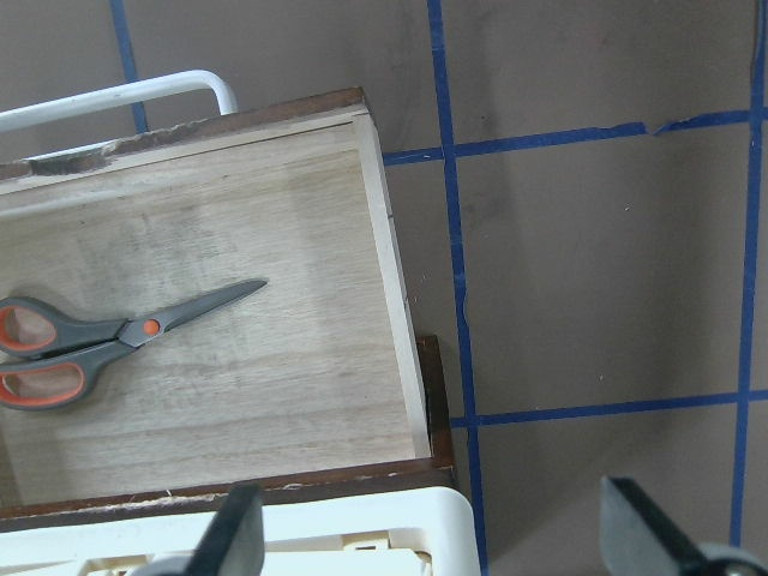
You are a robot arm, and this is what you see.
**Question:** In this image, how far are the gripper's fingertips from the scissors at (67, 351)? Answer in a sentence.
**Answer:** It measures 30.4 centimetres.

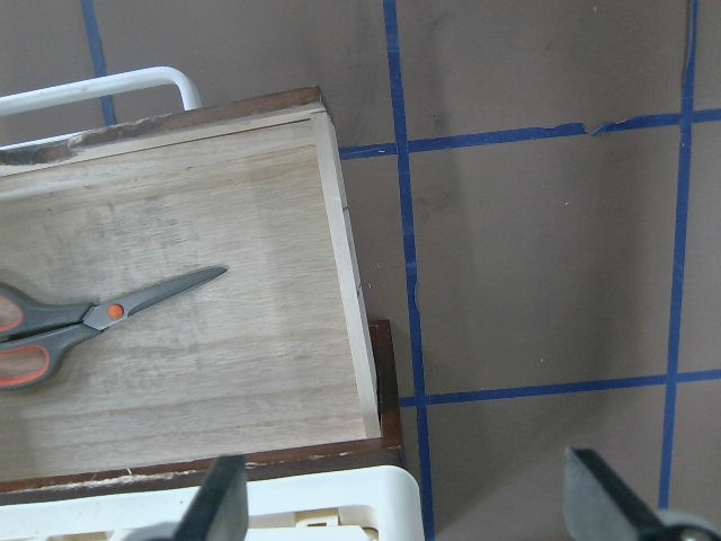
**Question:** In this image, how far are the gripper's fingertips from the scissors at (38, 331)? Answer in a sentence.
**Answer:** It measures 30.3 centimetres.

